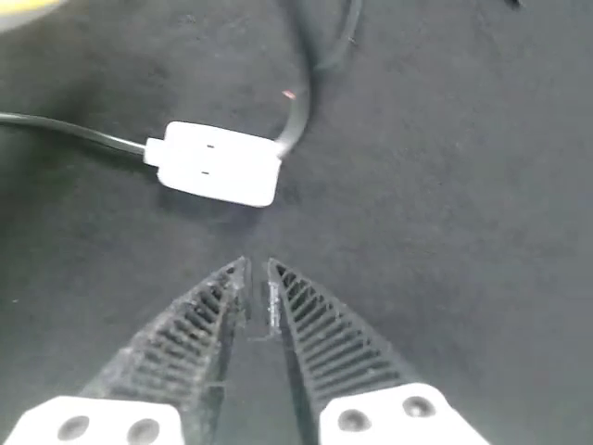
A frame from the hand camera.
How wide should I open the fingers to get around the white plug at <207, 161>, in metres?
0.031
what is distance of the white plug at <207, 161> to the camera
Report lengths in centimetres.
18.7
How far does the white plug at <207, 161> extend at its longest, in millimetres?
60
